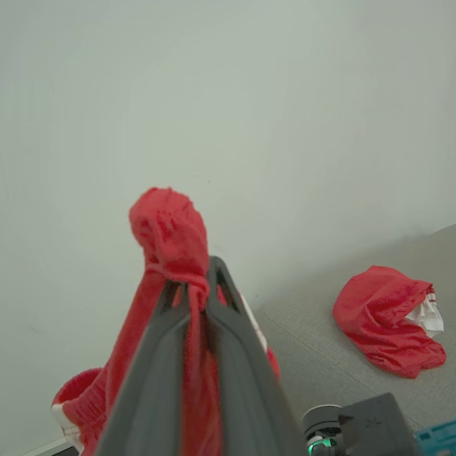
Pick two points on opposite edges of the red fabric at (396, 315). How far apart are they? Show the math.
Physical size ≈ 15.5 cm
Edges: (376, 365), (411, 279)
Size in the image = √((411 − 376)² + (365 − 279)²) = 93 px
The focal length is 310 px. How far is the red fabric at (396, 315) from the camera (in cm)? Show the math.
Distance = focal length × physical size ÷ size in the image = 310 × 15.5 ÷ 93 = 51.7 cm
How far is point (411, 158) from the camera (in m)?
1.057
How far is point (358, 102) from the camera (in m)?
0.852
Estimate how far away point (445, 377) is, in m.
0.455
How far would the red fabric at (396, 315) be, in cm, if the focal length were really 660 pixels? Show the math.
Distance = focal length × physical size ÷ size in the image = 660 × 15.5 ÷ 93 = 110.0 cm
